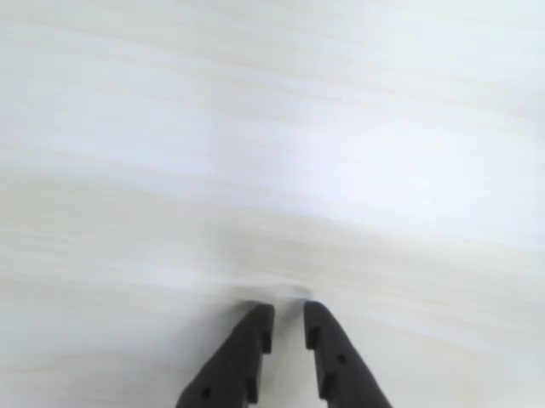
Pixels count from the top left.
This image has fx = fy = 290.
Prompt: How far does the point at (482, 346) lie from the point of view of this shot? Report lengths in mm.
Response: Approximately 116mm

